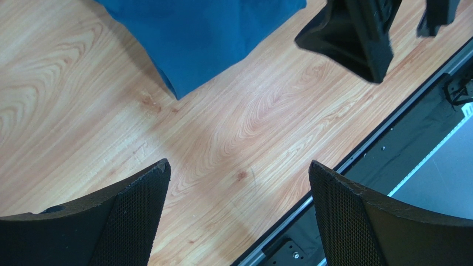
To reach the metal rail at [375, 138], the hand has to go right.
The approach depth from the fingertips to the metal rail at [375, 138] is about 20.1 centimetres.
